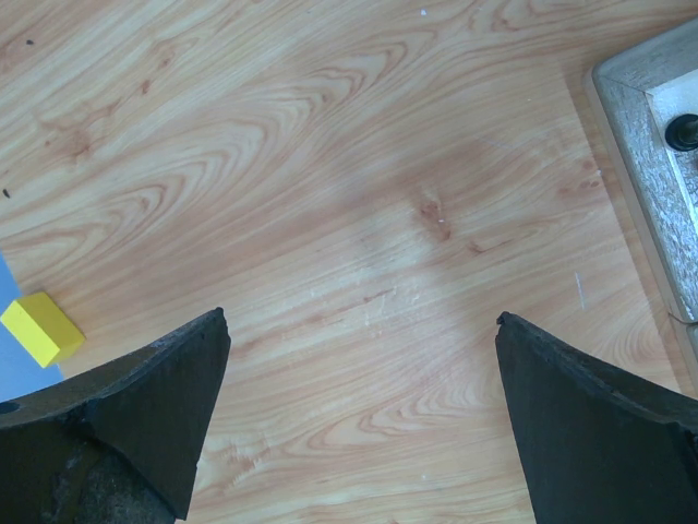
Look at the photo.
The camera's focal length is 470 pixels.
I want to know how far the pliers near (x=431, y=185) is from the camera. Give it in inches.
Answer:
can't see any pliers
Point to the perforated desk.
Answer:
no perforated desk visible
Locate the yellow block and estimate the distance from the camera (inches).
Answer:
(x=40, y=329), 13.7 inches
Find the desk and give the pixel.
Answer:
(x=332, y=164)
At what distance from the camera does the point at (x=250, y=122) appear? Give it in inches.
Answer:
12.0 inches
